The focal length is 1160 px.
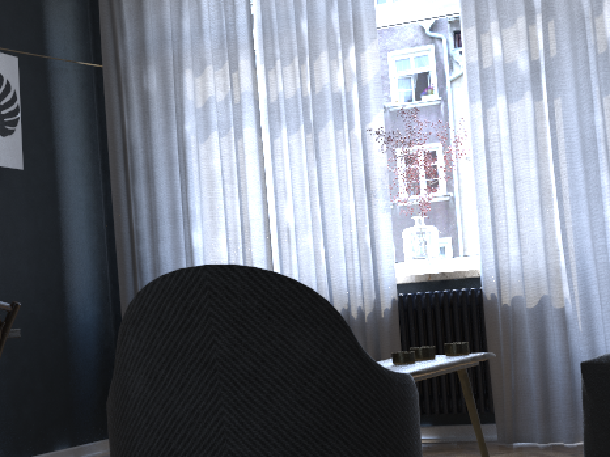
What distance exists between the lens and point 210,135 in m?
6.16

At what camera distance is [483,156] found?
5460 mm

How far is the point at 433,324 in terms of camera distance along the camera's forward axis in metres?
5.62

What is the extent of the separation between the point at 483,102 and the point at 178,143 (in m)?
1.69

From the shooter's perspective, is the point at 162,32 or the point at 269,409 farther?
the point at 162,32

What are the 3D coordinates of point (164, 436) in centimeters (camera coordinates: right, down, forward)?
(-26, 39, 215)

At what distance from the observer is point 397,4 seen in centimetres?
607

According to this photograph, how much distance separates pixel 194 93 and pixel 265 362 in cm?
424

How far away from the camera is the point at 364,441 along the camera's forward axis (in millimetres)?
2157

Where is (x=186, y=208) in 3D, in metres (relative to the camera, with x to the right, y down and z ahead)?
(-0.62, -0.10, 6.17)

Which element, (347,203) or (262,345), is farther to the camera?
(347,203)

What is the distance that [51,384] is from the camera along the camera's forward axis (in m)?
6.05

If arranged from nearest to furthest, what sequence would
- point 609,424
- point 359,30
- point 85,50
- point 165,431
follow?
point 609,424 → point 165,431 → point 359,30 → point 85,50

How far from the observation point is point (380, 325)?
5628 millimetres

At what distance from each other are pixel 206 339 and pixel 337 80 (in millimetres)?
3803

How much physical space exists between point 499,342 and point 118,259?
7.10ft

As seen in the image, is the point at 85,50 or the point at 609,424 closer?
the point at 609,424

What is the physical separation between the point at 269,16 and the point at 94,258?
168 centimetres

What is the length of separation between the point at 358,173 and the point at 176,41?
4.24 ft

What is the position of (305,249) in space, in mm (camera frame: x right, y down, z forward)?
(5, 106, 5839)

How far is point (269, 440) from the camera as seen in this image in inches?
82.5

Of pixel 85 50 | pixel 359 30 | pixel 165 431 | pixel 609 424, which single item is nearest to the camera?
pixel 609 424

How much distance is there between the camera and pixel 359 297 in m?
5.72
